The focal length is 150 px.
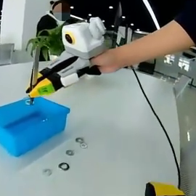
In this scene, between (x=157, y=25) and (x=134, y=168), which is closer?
(x=134, y=168)

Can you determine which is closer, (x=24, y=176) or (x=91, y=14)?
(x=24, y=176)

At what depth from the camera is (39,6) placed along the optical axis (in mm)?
2838

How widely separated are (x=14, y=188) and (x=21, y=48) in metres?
3.239

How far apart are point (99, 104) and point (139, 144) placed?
0.240 meters

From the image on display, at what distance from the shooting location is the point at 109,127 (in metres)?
0.417

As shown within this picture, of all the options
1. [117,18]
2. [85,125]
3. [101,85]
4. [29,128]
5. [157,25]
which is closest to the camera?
[29,128]

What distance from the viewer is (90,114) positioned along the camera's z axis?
46.3 cm

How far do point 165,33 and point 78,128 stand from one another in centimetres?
31.4

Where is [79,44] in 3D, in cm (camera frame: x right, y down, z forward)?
(-3.1, -10.1, 27.8)

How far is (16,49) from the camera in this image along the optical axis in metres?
2.810

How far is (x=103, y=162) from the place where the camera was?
0.280 m

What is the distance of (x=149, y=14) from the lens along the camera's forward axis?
4560mm

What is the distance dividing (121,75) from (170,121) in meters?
0.845

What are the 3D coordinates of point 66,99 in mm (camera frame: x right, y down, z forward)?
(-115, 3, 552)

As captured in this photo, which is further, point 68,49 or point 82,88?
point 82,88

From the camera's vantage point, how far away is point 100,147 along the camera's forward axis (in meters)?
0.323

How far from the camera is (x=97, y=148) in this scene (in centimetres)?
31.8

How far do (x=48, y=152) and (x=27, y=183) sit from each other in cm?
8.5

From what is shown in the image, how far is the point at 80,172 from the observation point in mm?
241

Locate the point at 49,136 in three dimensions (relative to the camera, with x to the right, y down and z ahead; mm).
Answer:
(-103, 83, 308)

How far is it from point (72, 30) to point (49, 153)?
23.9 centimetres

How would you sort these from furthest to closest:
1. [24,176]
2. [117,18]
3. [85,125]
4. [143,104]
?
1. [117,18]
2. [143,104]
3. [85,125]
4. [24,176]
